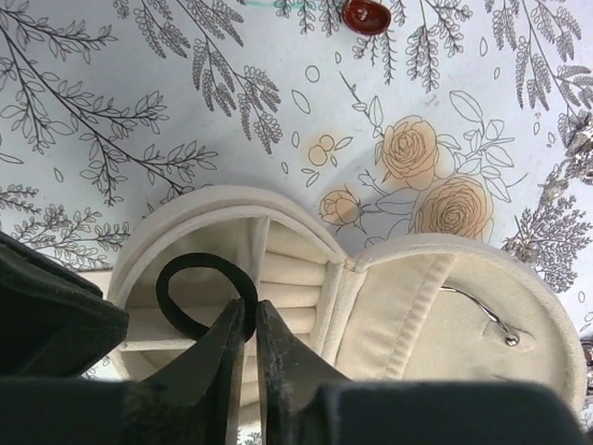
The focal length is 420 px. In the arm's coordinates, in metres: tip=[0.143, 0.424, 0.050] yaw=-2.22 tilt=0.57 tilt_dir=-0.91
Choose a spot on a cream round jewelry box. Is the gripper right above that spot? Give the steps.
Cream round jewelry box: at (384, 314)
Where the gripper would land: (241, 280)
Error right in the image ≈ 0.055 m
Error up in the image ≈ -0.012 m
Image right, in the arm's axes = (cos(yaw), sin(yaw)) = (cos(-2.22), sin(-2.22)) = (-0.605, -0.797)
Image up, in the arm's axes = (-sin(yaw), cos(yaw)) = (0.797, -0.605)
Move = error right × image right + error up × image up = 0.055 × (-0.605, -0.797) + (-0.012) × (0.797, -0.605) = (-0.043, -0.037) m
Target = tip + move = (0.143, 0.424) + (-0.043, -0.037) = (0.100, 0.387) m
Length of the move = √((-0.043)² + (-0.037)²) = 0.057 m
Lined up (within 0.02 m)? 0.057 ≥ 0.02, so no
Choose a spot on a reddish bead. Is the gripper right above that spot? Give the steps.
Reddish bead: at (364, 16)
Where the gripper would land: (241, 280)
Error right in the image ≈ 0.049 m
Error up in the image ≈ 0.100 m
Image right, in the arm's axes = (cos(yaw), sin(yaw)) = (cos(-2.22), sin(-2.22)) = (-0.605, -0.797)
Image up, in the arm's axes = (-sin(yaw), cos(yaw)) = (0.797, -0.605)
Move = error right × image right + error up × image up = 0.049 × (-0.605, -0.797) + 0.100 × (0.797, -0.605) = (0.050, -0.100) m
Target = tip + move = (0.143, 0.424) + (0.050, -0.100) = (0.193, 0.324) m
Length of the move = √(0.050² + (-0.100)²) = 0.112 m
Lined up (within 0.02 m)? 0.112 ≥ 0.02, so no
